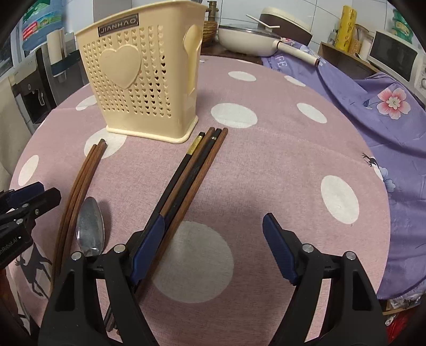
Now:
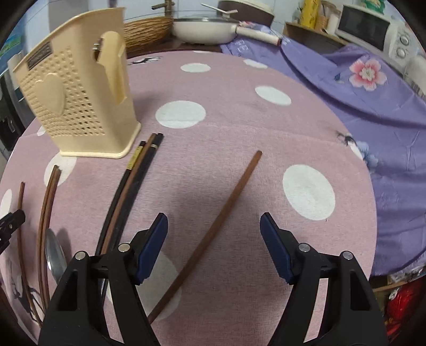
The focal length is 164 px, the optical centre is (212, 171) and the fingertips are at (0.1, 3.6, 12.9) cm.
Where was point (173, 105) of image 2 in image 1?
[226, 106]
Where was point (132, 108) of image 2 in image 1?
[195, 100]
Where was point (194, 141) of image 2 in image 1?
[249, 141]
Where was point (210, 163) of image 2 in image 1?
[264, 161]
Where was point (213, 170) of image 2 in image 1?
[267, 168]
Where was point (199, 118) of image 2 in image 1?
[252, 122]
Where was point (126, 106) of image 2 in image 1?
[193, 96]
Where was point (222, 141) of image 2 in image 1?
[272, 145]
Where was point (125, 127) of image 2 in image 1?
[187, 116]
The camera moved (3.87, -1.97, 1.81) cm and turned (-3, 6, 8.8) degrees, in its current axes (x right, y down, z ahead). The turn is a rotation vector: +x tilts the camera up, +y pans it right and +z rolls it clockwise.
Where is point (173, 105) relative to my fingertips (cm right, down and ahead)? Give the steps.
Match in image 1: (226, 106)
Lens distortion: too large to triangulate
Estimated depth ≈ 22.8 cm
Right of the camera ≈ -5.9 cm
Down from the camera ≈ -10.0 cm
Offset = (right, down, depth) - fingertips = (-5.9, -10.0, 22.8) - (0.1, 3.6, 12.9) = (-6.0, -13.6, 9.9) cm
Between the fingers? no
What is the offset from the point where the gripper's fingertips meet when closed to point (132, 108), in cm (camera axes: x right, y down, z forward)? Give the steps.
Match in image 1: (195, 100)
Lens distortion: too large to triangulate
Estimated depth ≈ 16.9 cm
Right of the camera ≈ -9.5 cm
Down from the camera ≈ -7.6 cm
Offset = (right, down, depth) - fingertips = (-9.5, -7.6, 16.9) - (0.1, 3.6, 12.9) = (-9.6, -11.2, 4.0) cm
Between the fingers? no
